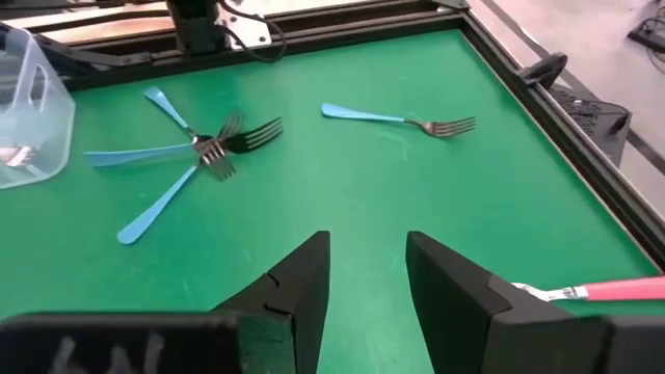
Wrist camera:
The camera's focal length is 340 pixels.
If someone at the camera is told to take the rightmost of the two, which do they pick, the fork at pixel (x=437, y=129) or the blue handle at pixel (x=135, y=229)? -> the fork
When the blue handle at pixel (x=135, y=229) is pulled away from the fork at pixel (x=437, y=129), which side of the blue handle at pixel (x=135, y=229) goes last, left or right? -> right
